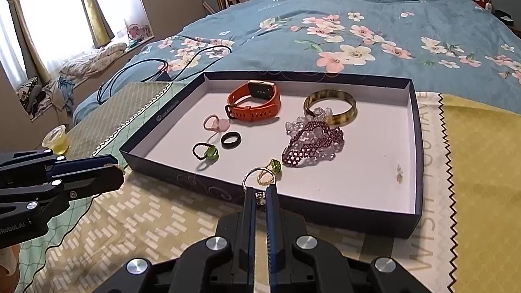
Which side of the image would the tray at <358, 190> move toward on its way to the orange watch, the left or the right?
Left.
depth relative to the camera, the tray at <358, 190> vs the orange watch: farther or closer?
Closer.
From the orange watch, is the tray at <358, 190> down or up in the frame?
Down.
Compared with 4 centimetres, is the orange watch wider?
Yes.
